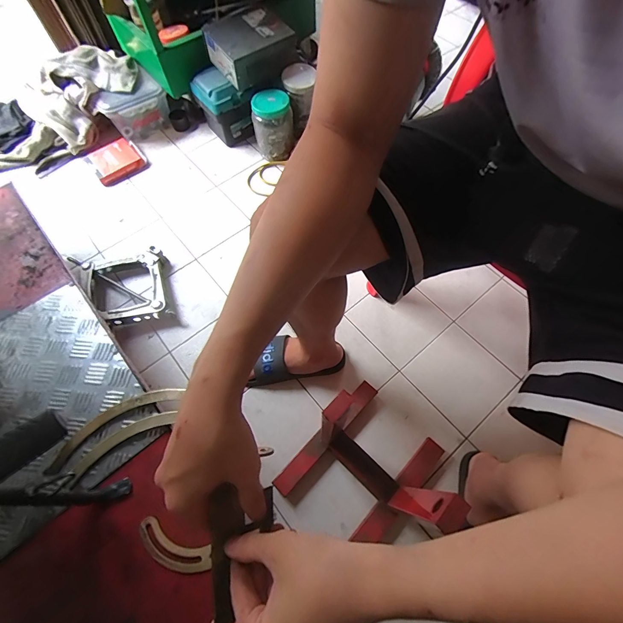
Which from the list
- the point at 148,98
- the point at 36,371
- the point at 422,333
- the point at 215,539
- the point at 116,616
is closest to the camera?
the point at 215,539

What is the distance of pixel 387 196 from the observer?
1.152 ft

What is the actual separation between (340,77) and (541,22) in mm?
121

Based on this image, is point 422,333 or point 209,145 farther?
point 209,145

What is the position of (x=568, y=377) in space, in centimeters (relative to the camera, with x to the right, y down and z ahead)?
(26.4, 6.8, 34.8)

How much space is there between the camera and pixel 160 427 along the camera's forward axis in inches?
22.85

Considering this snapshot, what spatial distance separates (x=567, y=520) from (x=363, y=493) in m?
0.543

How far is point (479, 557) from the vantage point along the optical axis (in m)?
0.205

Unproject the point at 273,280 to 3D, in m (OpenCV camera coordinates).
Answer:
(-0.030, -0.024, 0.266)

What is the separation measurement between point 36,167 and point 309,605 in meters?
1.371

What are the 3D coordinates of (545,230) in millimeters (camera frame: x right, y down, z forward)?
(237, -82, 342)

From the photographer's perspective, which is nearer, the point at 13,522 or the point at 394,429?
the point at 13,522

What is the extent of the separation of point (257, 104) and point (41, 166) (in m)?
0.725

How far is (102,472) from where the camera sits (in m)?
0.544

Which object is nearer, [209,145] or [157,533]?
[157,533]

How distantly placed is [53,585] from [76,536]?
2.40 inches

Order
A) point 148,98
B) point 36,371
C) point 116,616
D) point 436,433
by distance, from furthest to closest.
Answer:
point 148,98, point 436,433, point 36,371, point 116,616

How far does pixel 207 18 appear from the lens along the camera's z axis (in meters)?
1.127

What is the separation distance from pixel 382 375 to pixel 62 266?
74.3 centimetres

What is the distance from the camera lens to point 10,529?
501 millimetres

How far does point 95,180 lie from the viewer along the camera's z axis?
1.047m

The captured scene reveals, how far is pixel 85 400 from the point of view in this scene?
0.595m

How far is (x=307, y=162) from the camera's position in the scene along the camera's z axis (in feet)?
0.896
